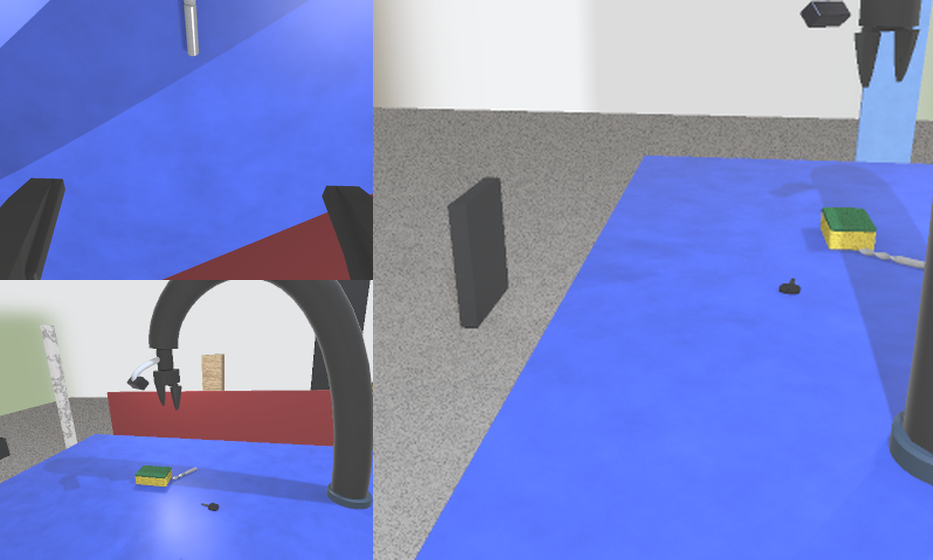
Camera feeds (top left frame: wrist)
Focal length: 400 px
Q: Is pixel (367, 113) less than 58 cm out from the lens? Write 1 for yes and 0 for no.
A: 1
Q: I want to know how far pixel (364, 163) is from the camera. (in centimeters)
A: 41.3 cm
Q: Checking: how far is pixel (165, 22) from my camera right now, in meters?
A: 0.303 m
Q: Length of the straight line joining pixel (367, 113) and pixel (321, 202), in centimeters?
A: 12.7 cm
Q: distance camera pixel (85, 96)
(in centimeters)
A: 34.6 cm
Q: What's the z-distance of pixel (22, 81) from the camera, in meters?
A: 0.334 m
